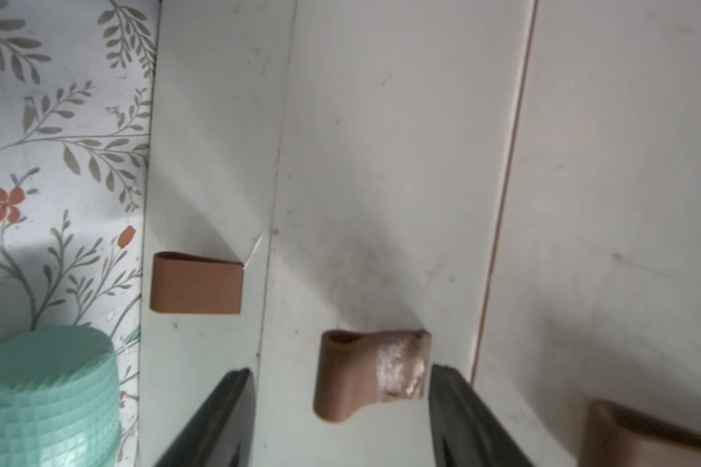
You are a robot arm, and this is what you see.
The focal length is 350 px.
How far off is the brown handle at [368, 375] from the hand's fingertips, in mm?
9

